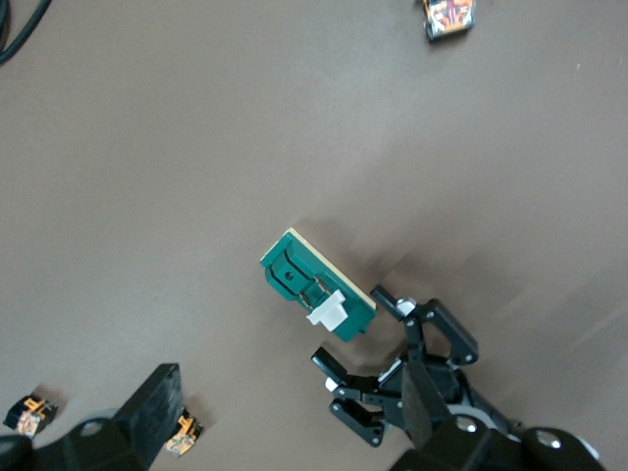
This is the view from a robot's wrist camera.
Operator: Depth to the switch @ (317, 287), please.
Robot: 36.2 cm.
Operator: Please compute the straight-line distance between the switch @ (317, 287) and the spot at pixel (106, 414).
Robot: 33.4 cm.
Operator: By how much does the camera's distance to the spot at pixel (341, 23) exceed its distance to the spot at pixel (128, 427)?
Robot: 21.8 cm.
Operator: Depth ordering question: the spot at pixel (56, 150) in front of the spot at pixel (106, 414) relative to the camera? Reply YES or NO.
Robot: YES.
